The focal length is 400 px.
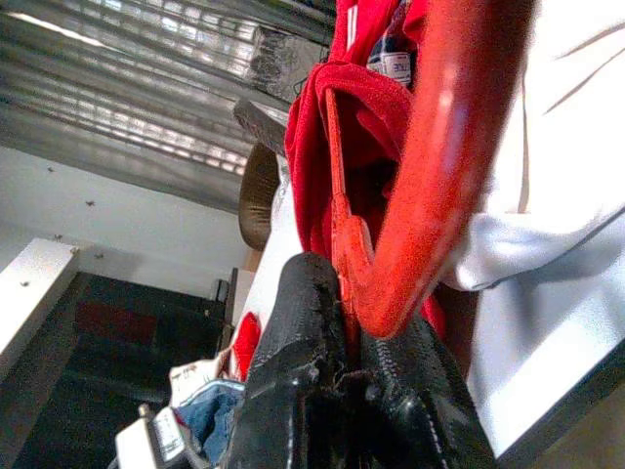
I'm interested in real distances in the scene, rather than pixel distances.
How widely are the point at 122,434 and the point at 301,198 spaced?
0.514 ft

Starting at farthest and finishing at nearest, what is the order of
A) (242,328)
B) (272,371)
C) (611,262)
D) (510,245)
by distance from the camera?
(242,328) → (510,245) → (611,262) → (272,371)

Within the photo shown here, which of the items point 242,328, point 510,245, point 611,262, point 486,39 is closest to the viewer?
point 486,39

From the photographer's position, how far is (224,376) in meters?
0.80

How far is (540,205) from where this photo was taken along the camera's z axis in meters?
0.16

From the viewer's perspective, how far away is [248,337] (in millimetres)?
780

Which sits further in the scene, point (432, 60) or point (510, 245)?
point (510, 245)

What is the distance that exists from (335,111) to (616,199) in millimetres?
104

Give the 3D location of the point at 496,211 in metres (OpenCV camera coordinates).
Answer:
(0.086, -0.009, 0.181)

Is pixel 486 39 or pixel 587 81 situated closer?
pixel 486 39

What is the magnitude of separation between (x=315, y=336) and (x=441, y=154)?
0.111ft

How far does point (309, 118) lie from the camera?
0.17 meters

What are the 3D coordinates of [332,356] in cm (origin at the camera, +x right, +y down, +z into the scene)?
(0.3, 1.9, 6.0)

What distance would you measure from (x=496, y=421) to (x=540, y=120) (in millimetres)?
133

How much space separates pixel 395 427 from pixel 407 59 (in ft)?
0.77

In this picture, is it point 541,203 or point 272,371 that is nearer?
point 272,371

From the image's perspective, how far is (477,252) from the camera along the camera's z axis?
7.09 inches

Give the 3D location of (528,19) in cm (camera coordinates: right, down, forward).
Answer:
(2.2, -2.2, 4.0)

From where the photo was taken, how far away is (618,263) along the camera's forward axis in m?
0.14

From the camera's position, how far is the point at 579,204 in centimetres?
14.5

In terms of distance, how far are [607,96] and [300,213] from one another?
12.8 cm

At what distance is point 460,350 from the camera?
8.01 inches

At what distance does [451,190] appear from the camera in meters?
0.05
